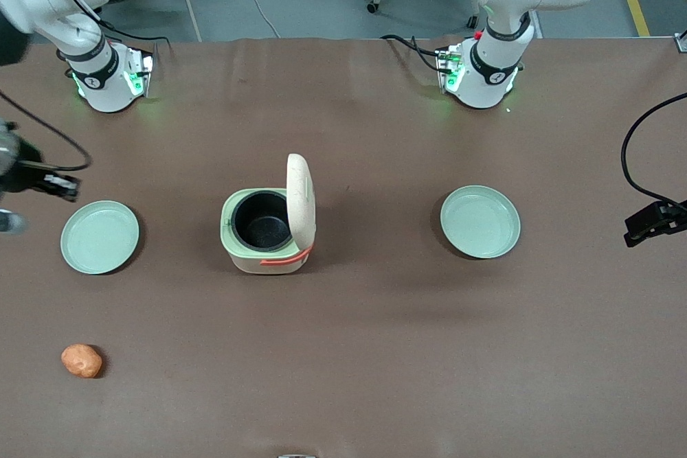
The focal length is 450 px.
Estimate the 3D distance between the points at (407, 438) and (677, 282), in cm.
76.0
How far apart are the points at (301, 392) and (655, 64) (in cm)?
139.2
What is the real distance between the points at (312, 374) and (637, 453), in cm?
70.4
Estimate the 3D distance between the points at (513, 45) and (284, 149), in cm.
60.5
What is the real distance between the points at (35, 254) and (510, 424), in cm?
119.3
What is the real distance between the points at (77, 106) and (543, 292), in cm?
134.2
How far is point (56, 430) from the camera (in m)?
1.00
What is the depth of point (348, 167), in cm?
121.8
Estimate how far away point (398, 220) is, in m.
1.16
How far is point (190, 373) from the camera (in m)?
1.04
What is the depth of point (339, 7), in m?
2.48
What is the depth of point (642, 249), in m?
1.12
